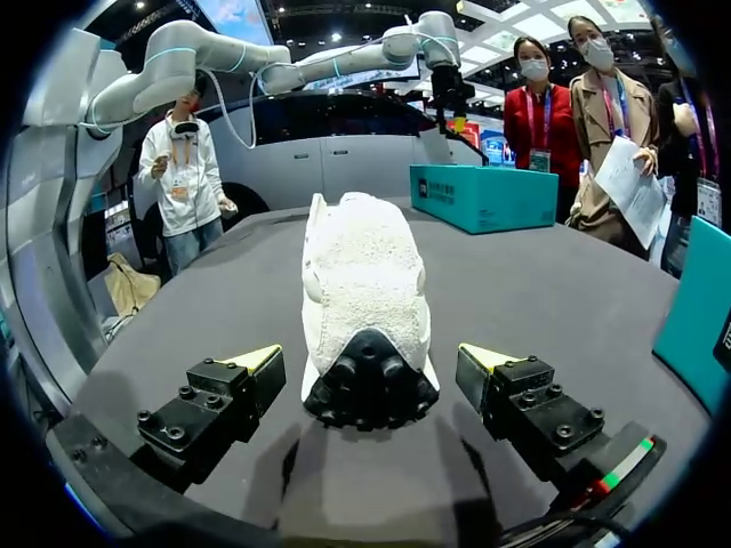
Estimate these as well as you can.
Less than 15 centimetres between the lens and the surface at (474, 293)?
No.
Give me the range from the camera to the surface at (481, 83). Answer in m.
I'd estimate 4.801 metres.
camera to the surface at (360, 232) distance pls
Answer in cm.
Somewhere near 11.3 centimetres.
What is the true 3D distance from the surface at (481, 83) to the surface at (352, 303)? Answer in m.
Around 7.493 metres, point to point.
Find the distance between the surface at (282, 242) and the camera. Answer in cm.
50.7 centimetres, roughly.
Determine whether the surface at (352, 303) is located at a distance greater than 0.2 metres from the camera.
No.
